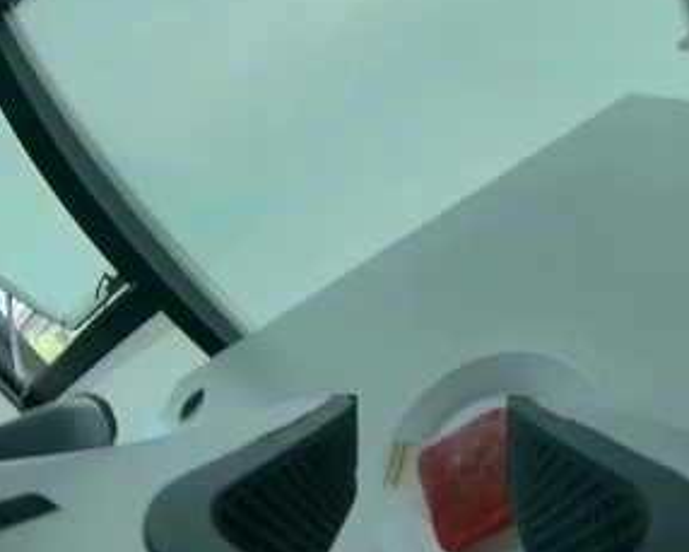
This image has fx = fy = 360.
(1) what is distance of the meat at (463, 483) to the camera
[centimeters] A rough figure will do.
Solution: 18cm
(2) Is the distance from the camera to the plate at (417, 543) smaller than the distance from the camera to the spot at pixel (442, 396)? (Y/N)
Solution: Y
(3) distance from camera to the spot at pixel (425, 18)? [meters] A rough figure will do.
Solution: 0.62m
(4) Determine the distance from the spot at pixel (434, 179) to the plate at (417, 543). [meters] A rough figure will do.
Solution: 0.73m
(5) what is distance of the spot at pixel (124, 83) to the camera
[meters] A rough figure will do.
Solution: 0.72m
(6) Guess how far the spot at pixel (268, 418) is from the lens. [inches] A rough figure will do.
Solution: 15in
